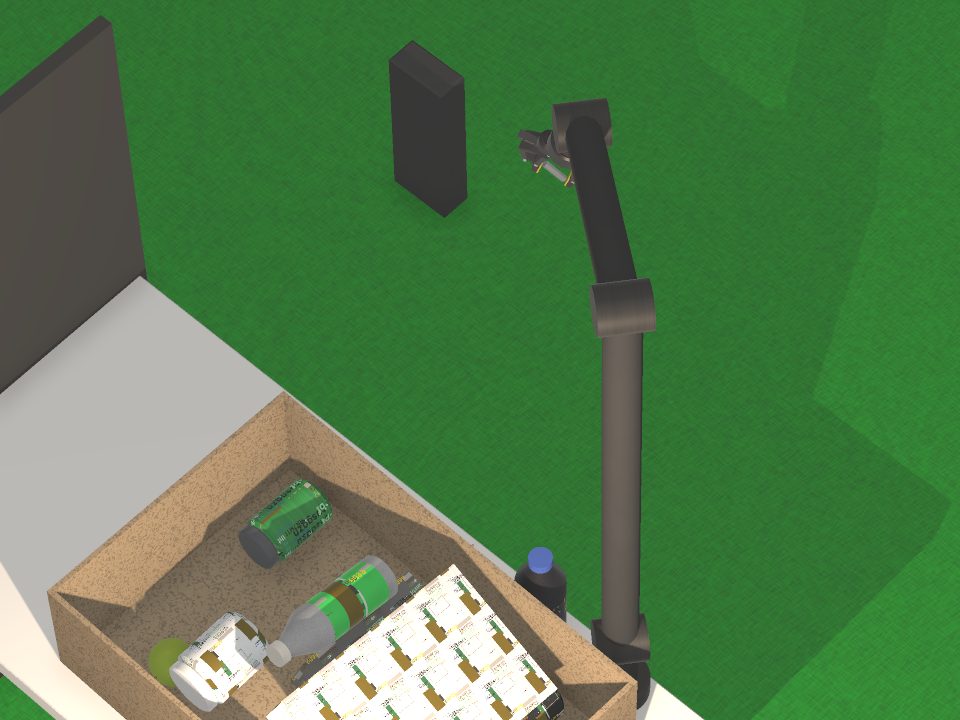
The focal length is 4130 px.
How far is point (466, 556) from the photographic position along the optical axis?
16.489ft

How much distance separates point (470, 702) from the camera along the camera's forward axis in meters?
4.907

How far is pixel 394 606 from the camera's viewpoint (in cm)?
505.5

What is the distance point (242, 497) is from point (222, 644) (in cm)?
27.2

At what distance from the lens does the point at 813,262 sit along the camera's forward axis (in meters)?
6.208

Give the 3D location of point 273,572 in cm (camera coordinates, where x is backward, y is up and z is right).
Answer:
(-518.7, -26.7, -25.9)

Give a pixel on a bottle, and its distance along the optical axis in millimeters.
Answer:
(335, 610), 4963 millimeters

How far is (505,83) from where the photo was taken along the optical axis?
6404 mm

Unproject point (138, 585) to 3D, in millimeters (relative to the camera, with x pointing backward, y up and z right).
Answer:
(-5144, -281, -425)

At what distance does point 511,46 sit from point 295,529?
149.1 cm

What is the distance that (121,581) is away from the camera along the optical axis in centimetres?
510.2

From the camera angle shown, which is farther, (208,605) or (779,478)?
(779,478)

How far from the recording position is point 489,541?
19.495 ft

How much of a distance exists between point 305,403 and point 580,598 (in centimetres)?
52.2

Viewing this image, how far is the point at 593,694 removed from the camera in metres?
5.008

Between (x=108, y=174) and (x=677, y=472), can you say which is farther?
(x=677, y=472)

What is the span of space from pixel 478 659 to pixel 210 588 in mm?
420

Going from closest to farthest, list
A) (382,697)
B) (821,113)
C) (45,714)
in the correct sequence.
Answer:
(382,697)
(45,714)
(821,113)
